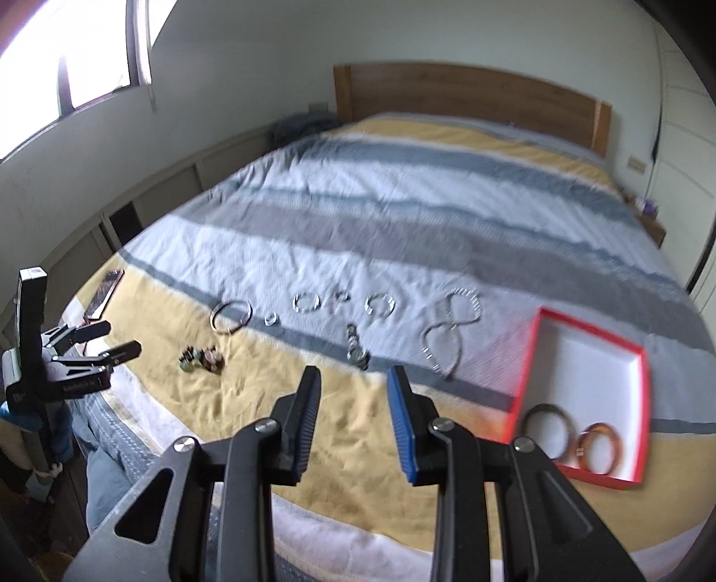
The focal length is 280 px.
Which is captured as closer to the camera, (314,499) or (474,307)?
(314,499)

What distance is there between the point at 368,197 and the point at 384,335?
17.43 inches

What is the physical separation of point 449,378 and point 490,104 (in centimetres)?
169.4

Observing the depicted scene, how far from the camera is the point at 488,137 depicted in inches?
42.06

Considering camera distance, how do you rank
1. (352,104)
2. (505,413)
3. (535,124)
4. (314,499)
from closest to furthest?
(314,499)
(505,413)
(535,124)
(352,104)

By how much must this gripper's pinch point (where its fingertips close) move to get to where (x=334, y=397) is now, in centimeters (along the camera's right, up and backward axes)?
(-2.3, -7.0, -16.4)

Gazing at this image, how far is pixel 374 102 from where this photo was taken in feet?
4.812

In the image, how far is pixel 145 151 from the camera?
92.0 centimetres

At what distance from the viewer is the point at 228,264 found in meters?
0.493

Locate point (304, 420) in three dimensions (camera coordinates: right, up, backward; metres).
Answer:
(-0.017, -0.040, -0.086)

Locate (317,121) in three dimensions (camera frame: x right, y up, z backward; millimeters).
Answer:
(-250, 1242, -1597)

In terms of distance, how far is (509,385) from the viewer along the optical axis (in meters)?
0.282

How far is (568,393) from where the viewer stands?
257 millimetres

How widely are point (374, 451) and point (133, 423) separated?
32.5 centimetres

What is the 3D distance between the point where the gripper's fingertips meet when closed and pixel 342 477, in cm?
16.4

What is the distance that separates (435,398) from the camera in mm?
279

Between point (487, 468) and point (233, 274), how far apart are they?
0.493 metres

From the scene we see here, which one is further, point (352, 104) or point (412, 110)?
point (352, 104)

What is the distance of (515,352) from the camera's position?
0.313 meters

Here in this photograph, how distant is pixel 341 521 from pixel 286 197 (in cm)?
73.4

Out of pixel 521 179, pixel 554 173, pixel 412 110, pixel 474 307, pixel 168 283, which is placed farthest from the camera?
pixel 412 110

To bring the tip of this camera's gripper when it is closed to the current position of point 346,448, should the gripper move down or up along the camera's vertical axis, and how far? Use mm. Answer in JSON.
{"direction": "down", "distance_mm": 110}

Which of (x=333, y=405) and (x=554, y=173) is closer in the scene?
(x=333, y=405)

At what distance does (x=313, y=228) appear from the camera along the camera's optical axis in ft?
1.878

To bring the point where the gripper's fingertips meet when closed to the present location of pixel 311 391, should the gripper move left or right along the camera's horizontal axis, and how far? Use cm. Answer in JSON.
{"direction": "left", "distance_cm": 1.8}

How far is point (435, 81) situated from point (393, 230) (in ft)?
4.755

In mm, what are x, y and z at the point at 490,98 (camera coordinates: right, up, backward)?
(814, 1210, -1153)
